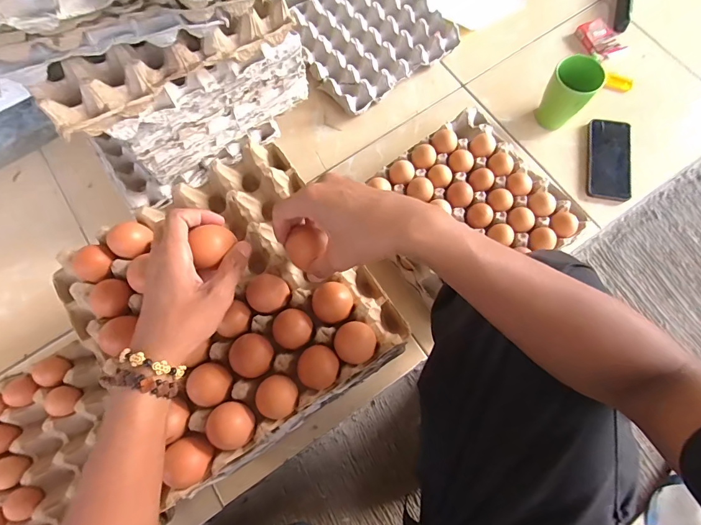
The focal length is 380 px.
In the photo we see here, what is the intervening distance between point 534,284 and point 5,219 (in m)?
0.97

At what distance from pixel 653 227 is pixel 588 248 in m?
0.15

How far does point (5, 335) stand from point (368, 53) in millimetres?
879

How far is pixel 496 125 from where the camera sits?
0.77 metres

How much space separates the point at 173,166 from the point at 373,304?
43.7 centimetres

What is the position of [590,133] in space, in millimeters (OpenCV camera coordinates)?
(474, -253, 737)

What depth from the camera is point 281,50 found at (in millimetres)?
584

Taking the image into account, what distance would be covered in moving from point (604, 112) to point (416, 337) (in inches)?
26.23

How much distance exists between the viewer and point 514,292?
0.30 meters

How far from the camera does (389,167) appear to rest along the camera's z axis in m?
0.66

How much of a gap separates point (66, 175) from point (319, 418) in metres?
0.70

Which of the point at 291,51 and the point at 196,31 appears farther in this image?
the point at 291,51

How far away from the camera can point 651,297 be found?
29.90 inches

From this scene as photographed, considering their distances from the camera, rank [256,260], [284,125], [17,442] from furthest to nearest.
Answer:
[284,125], [17,442], [256,260]

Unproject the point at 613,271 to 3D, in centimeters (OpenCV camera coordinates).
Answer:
(54.9, 1.8, 77.6)

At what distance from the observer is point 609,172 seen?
0.71 metres

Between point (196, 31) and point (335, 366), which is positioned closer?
point (335, 366)

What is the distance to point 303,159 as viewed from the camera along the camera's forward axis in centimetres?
77.8

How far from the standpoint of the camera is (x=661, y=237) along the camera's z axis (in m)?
0.79

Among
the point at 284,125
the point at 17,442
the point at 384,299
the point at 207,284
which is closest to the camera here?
the point at 207,284

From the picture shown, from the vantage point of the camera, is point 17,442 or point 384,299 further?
point 17,442

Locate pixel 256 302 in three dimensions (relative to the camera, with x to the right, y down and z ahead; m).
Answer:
(-0.097, 0.042, 0.396)

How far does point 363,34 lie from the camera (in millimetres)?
810
